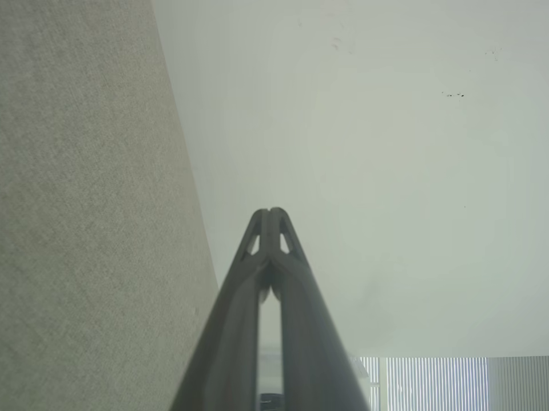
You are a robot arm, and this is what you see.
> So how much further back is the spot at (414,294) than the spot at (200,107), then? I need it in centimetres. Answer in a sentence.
Depth difference is 27.7 cm.
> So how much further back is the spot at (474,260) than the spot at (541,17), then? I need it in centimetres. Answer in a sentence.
Depth difference is 33.4 cm.
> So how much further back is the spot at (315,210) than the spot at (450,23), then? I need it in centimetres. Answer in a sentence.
Depth difference is 26.8 cm.
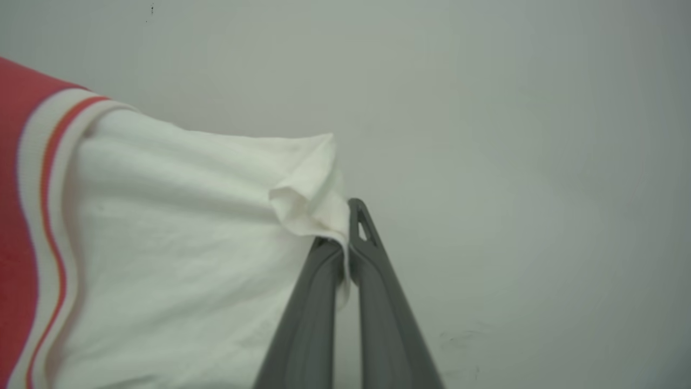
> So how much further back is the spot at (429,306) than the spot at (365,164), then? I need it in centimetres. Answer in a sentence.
Depth difference is 7.3 cm.
